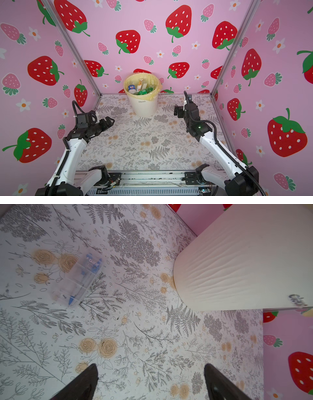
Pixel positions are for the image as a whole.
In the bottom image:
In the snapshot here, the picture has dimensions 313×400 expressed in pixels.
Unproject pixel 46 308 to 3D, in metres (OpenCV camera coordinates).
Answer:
(-0.193, 0.001, 0.199)

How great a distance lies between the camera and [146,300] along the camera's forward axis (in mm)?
303

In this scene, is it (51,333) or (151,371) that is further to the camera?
(151,371)

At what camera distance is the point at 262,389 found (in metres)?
0.585

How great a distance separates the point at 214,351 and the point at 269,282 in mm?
316

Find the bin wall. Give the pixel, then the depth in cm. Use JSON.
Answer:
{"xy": [237, 263], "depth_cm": 20.2}

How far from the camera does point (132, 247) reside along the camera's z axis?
302 millimetres

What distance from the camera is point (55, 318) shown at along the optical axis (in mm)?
204

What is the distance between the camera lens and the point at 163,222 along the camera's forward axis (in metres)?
0.371

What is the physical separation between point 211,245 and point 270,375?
832mm

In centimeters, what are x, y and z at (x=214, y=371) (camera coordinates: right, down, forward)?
(4.6, 4.4, 8.0)

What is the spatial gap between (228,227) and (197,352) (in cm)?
33.3

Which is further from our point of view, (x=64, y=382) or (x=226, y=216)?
(x=226, y=216)

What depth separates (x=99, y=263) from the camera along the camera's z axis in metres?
0.238

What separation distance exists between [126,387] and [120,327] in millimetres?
126

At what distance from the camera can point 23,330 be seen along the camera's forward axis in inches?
7.17

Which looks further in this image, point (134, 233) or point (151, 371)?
point (134, 233)

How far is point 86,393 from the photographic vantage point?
0.079m
